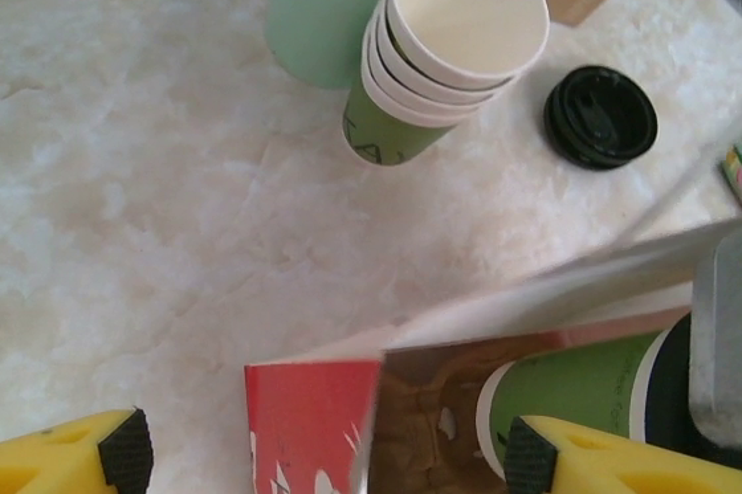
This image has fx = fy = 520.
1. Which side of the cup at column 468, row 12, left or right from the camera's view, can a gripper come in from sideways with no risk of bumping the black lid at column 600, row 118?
left
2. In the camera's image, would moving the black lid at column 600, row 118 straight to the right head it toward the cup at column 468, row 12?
no
